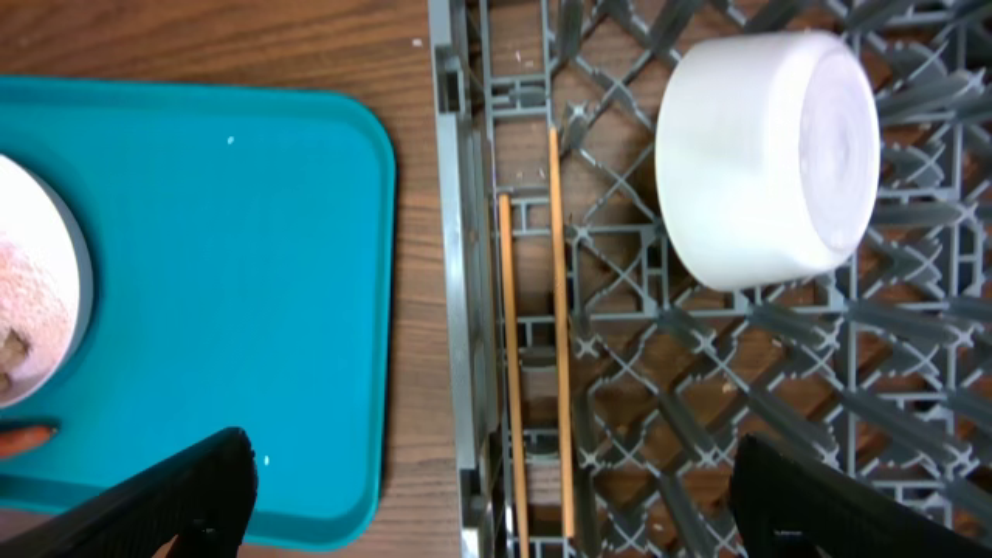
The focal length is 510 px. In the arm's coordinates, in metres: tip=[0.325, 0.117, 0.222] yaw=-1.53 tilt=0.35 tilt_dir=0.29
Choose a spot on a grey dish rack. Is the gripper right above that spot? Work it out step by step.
Grey dish rack: at (834, 361)
Going straight down, the gripper lands at: (526, 301)
Error right in the image ≈ 0.183 m
Error up in the image ≈ -0.032 m
Image right, in the arm's axes = (cos(yaw), sin(yaw)) = (cos(-1.53), sin(-1.53)) = (0.041, -0.999)
Image up, in the arm's axes = (-sin(yaw), cos(yaw)) = (0.999, 0.041)
Move = error right × image right + error up × image up = 0.183 × (0.041, -0.999) + (-0.032) × (0.999, 0.041) = (-0.024, -0.184) m
Target = tip + move = (0.325, 0.117) + (-0.024, -0.184) = (0.301, -0.067) m
Distance to move = √((-0.024)² + (-0.184)²) = 0.186 m
Lined up (within 0.02 m)? 0.186 ≥ 0.02, so no
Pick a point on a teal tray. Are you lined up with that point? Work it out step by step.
Teal tray: at (225, 183)
Going straight down, the gripper lands at: (526, 301)
Error right in the image ≈ -0.204 m
Error up in the image ≈ 0.074 m
Image right, in the arm's axes = (cos(yaw), sin(yaw)) = (cos(-1.53), sin(-1.53)) = (0.041, -0.999)
Image up, in the arm's axes = (-sin(yaw), cos(yaw)) = (0.999, 0.041)
Move = error right × image right + error up × image up = -0.204 × (0.041, -0.999) + 0.074 × (0.999, 0.041) = (0.066, 0.207) m
Target = tip + move = (0.325, 0.117) + (0.066, 0.207) = (0.391, 0.324) m
Distance to move = √(0.066² + 0.207²) = 0.217 m
Lined up (within 0.02 m)? 0.217 ≥ 0.02, so no
